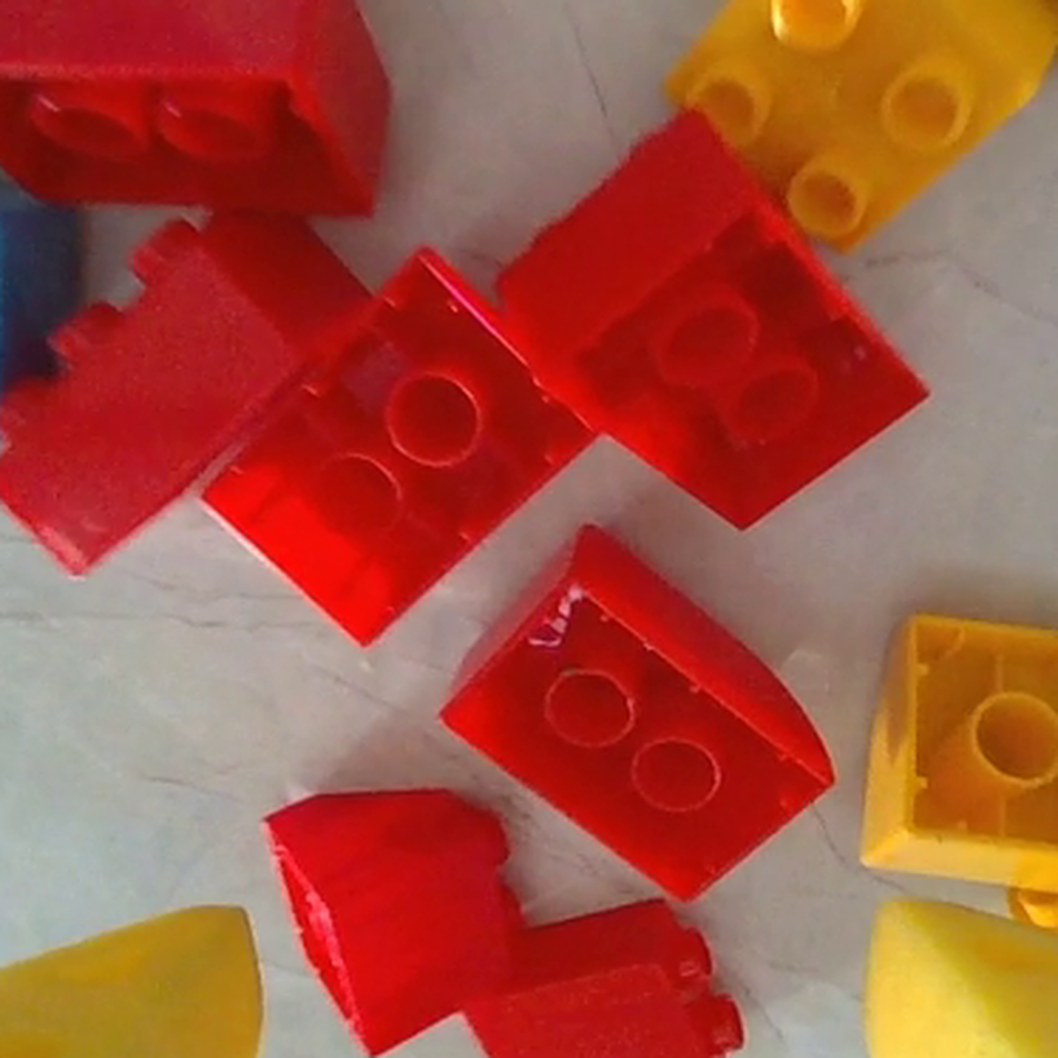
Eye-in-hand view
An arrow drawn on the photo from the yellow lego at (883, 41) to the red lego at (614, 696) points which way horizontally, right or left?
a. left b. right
a
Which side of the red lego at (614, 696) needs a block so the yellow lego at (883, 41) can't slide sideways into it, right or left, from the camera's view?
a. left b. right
b
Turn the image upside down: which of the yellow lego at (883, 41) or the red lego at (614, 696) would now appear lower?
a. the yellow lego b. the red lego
a
